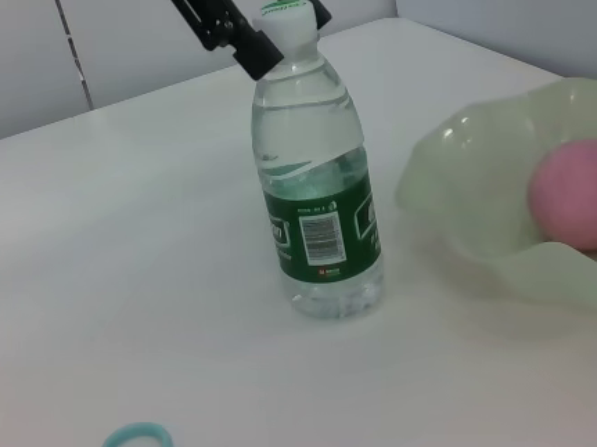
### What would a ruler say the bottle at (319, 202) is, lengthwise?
17.9 centimeters

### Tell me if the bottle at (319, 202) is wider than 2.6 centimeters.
yep

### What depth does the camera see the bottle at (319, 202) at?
44.0 centimeters

